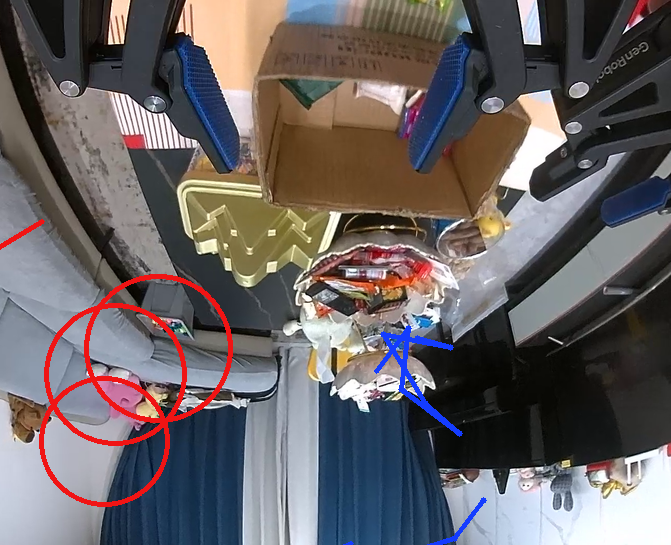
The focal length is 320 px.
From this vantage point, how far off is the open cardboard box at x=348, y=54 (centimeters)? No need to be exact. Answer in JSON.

{"value_cm": 22}

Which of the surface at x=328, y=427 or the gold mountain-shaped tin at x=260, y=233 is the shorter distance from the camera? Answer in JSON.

{"value": "gold mountain-shaped tin at x=260, y=233"}

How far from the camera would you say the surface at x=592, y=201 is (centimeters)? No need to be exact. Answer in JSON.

{"value_cm": 109}

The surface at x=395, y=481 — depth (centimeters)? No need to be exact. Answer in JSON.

{"value_cm": 215}

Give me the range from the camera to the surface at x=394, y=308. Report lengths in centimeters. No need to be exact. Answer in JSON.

{"value_cm": 64}

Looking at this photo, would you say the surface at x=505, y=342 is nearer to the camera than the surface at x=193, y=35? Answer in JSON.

{"value": false}

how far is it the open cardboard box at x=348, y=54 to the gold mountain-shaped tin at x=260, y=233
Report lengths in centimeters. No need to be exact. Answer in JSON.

{"value_cm": 22}

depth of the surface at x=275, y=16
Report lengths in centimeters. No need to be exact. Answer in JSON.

{"value_cm": 26}

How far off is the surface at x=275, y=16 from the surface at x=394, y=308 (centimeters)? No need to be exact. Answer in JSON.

{"value_cm": 55}

